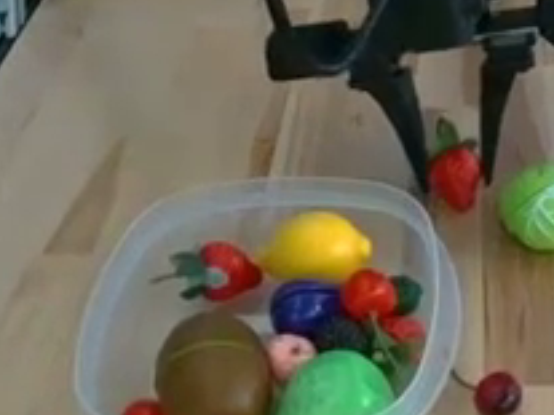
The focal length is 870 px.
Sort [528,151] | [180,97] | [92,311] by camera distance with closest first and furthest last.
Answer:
[92,311] < [528,151] < [180,97]

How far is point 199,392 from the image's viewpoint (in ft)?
1.248

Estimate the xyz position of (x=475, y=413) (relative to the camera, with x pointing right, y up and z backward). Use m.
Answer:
(0.092, -0.096, -0.390)

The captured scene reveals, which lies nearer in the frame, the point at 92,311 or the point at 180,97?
the point at 92,311

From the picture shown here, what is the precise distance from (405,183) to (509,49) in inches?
3.99

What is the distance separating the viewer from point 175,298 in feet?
1.578

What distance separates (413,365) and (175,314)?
0.144 metres

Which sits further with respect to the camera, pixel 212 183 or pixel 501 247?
pixel 212 183

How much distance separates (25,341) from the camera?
477 millimetres

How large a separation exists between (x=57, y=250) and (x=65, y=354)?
83 mm

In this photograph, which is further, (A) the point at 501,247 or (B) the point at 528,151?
(B) the point at 528,151

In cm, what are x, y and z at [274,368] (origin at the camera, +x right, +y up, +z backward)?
(0.0, -7.3, -39.3)

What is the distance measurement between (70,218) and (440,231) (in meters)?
0.222

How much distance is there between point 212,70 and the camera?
25.54 inches

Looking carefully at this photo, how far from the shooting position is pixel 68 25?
73.0 cm

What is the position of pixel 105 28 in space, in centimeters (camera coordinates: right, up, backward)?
(-12.6, 13.5, -71.8)

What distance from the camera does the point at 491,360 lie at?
1.346 ft

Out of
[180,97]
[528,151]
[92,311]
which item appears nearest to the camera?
[92,311]

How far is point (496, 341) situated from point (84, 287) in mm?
229

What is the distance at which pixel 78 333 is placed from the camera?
47.4 centimetres

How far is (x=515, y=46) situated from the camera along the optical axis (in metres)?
0.465

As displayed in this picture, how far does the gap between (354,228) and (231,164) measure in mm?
150

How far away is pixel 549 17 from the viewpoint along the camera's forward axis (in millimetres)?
469
